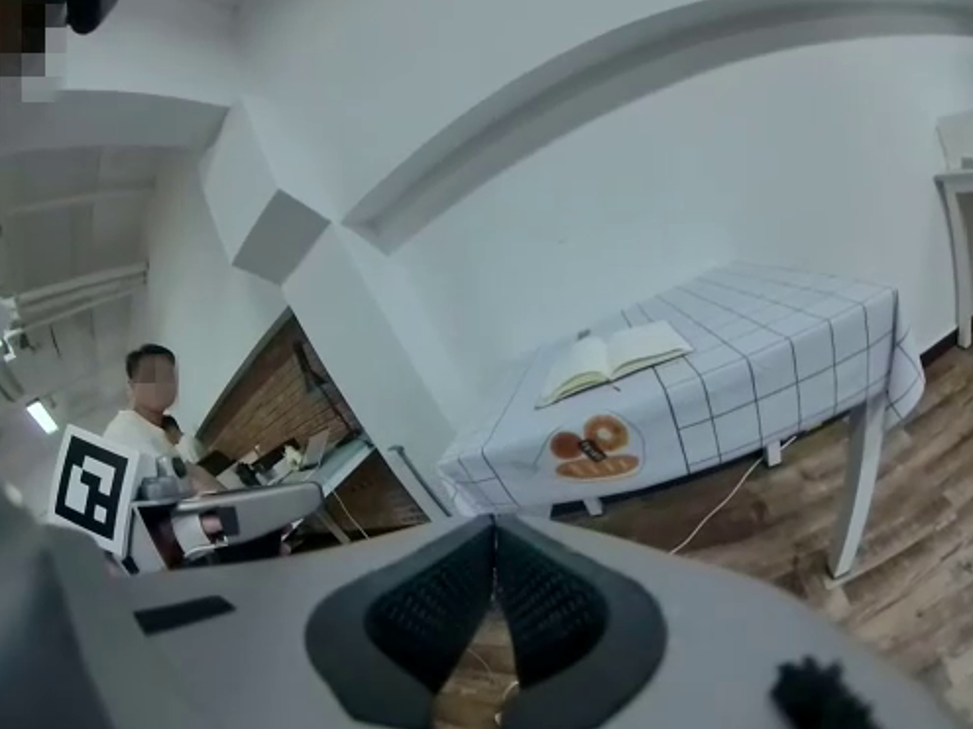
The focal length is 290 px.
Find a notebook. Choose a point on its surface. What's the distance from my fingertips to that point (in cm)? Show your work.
Where the fingertips would meet: at (480, 505), depth ≈ 10.7 cm
Notebook: at (620, 358), depth ≈ 50.6 cm
Forward = object depth − fingertip depth = 50.6 − 10.7 = 39.9 cm
Right of the fingertips ≈ 22.4 cm
Down from the fingertips ≈ -6.7 cm
Straight-line distance = √(forward² + right² + down²) = √(39.9² + 22.4² + (-6.7)²) = 46.2 cm
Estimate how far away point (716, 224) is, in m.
0.716
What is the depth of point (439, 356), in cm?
107.2
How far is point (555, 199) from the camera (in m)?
0.821
